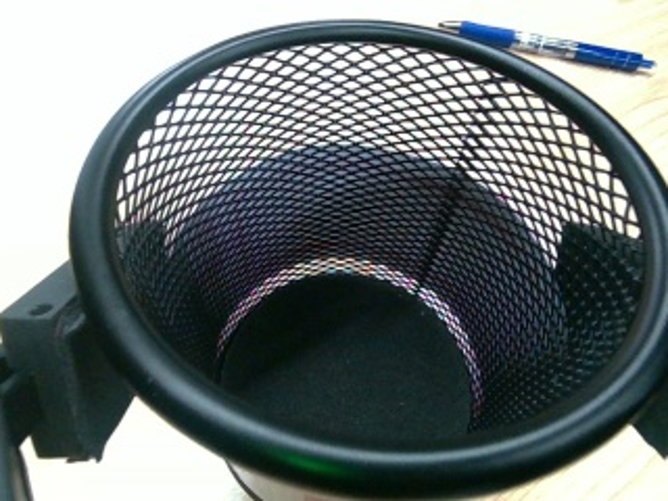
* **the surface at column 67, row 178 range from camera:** 0.237 metres.
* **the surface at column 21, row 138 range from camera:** 0.254 metres.
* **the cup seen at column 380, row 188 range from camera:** 0.127 metres.
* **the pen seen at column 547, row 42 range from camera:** 0.317 metres.
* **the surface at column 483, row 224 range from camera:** 0.117 metres.
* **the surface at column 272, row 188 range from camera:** 0.122 metres.
